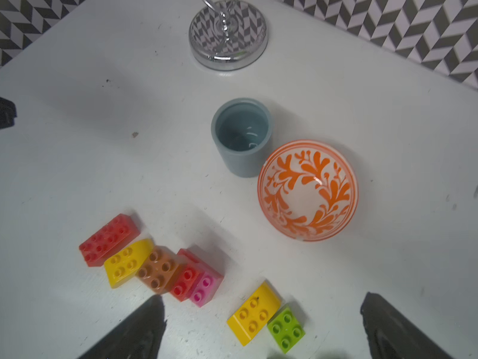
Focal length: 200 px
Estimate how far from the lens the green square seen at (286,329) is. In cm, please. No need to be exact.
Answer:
~22 cm
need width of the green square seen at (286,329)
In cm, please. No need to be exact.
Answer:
~3 cm
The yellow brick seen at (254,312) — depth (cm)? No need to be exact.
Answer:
~23 cm
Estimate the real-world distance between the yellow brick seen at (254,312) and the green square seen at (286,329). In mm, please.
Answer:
~39 mm
